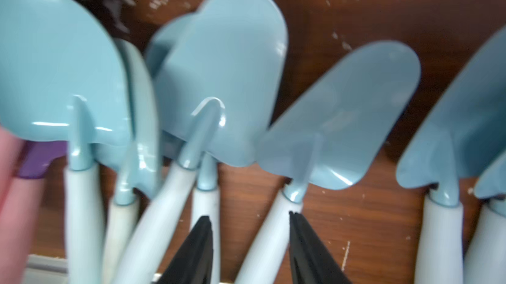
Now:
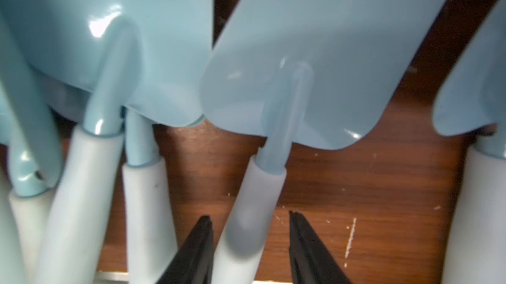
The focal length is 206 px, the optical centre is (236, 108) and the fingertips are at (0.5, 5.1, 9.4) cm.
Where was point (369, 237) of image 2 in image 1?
[359, 257]
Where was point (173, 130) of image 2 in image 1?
[226, 167]
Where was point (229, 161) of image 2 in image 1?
[262, 191]
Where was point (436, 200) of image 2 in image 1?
[406, 232]
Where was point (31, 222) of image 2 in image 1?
[120, 223]
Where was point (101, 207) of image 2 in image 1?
[176, 217]
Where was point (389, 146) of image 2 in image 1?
[373, 190]
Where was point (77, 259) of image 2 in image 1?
[155, 253]
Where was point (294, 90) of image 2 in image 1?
[311, 150]
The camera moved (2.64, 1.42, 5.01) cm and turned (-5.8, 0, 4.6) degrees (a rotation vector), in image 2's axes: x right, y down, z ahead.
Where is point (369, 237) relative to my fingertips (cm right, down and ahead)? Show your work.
Match in image 1: (359, 257)
Lens distortion: small, but non-square pixels can throw off triangulation
Depth by eye ~ 11.2 cm
Right of the camera ~ 7.2 cm
Down from the camera ~ 6.5 cm
Offset = (right, down, depth) - fingertips = (7.2, 6.5, 11.2) - (0.5, 5.1, 9.4) = (6.7, 1.4, 1.8) cm
Between the fingers? no
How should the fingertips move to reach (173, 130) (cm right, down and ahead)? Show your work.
Match in image 1: (226, 167)
Lens distortion: small
With the camera's turn undone = (226, 167) rotated by (5.8, 0, -4.6) degrees = (230, 146)
Parallax in x = 230 - 173 = 57 px
Pixels from centre = 230 - 236 = -6 px
Depth = (focal length * move right - pixels from centre * move ahead) / parallax = (206 * 2.64 - (-6) * 5.01) / 57 = (543.84 - (-30.06)) / 57 = 573.9 / 57 = 10.1 cm
Right of the camera = (x - centre x) * depth / focal length = (173 - 236) * 10.1 / 206 = -3.1 cm
Down from the camera = (y - centre y) * depth / focal length = (130 - 108) * 10.1 / 206 = 1.1 cm
Offset = (right, down, depth) - fingertips = (-3.1, 1.1, 10.1) - (0.5, 5.1, 9.4) = (-3.6, -4.0, 0.7) cm
Between the fingers? no
